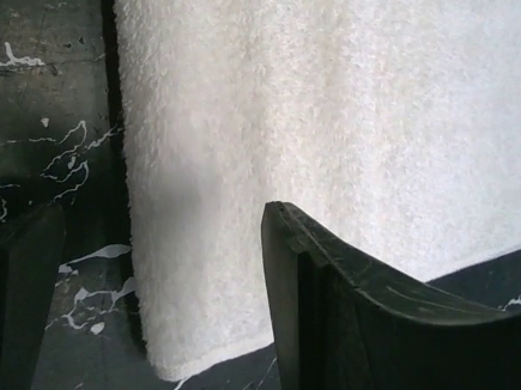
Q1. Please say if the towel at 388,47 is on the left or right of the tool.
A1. Right

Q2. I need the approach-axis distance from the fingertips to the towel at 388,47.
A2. 84 mm

